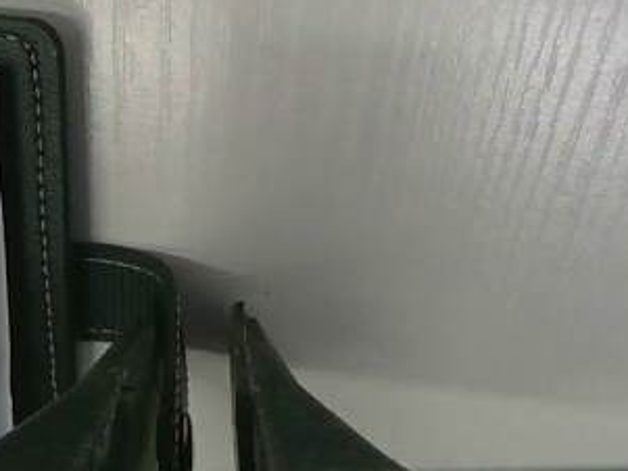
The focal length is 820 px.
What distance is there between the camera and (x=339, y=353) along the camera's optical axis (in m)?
0.151

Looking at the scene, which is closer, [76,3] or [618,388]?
[76,3]

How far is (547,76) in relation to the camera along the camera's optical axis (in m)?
0.124

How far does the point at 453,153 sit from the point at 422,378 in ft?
0.148

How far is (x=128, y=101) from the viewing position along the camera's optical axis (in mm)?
129

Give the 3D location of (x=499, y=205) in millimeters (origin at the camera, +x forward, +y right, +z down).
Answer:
(134, 29, -5)

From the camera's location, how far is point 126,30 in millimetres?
123

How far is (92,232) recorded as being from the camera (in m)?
0.142

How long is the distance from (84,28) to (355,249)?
57mm

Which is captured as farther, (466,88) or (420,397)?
(420,397)

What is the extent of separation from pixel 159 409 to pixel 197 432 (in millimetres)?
37

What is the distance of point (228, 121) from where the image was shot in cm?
13.0

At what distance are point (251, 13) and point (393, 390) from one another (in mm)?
74

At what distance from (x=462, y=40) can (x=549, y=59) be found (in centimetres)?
1.3

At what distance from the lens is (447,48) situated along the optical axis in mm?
122

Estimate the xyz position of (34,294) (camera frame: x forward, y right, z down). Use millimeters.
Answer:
(140, -49, 10)

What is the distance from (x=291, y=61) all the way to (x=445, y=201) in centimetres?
3.4

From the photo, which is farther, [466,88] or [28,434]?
[466,88]

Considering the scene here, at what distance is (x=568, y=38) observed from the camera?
121mm

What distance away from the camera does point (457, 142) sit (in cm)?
13.0

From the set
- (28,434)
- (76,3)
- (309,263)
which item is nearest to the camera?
(28,434)

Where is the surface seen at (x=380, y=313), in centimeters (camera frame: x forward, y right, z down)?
(14.6, 1.1, 1.4)

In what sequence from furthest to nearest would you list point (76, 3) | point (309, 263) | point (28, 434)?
point (309, 263) > point (76, 3) > point (28, 434)
